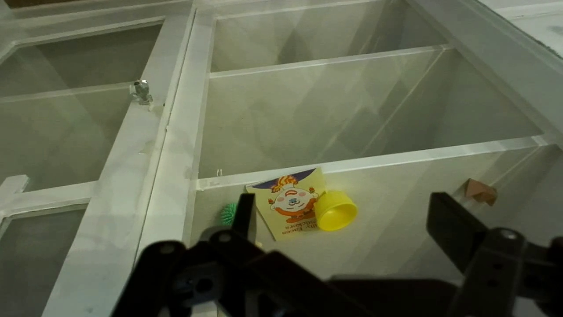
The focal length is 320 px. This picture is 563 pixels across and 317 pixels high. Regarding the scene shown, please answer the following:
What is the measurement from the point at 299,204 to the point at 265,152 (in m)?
0.331

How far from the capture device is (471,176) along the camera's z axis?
18.41 inches

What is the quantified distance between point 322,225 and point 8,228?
381 millimetres

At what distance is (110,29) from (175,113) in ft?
1.529

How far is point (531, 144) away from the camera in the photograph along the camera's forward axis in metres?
0.439

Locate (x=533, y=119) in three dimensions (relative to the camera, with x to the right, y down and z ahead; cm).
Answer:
(35.6, -5.8, 46.0)

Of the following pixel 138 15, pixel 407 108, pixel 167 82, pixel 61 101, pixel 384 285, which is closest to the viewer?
pixel 384 285

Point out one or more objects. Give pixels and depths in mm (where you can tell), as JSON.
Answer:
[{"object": "bowl", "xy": [331, 208], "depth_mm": 424}, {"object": "shelf", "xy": [389, 237], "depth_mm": 566}, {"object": "spiky green ball", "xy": [228, 214]}, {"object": "card", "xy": [288, 200], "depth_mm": 457}]

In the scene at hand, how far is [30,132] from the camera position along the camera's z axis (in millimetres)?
657

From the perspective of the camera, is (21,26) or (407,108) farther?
(21,26)

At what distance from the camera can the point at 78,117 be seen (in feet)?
2.125

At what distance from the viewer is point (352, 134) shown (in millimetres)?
766

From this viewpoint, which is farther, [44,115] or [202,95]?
[44,115]

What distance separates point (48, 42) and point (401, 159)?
0.900m

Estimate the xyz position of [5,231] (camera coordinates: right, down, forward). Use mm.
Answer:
(-319, 82, 372)

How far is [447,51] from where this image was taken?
0.640m

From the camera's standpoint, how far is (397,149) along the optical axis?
0.819 m

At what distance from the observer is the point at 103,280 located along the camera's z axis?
294 millimetres
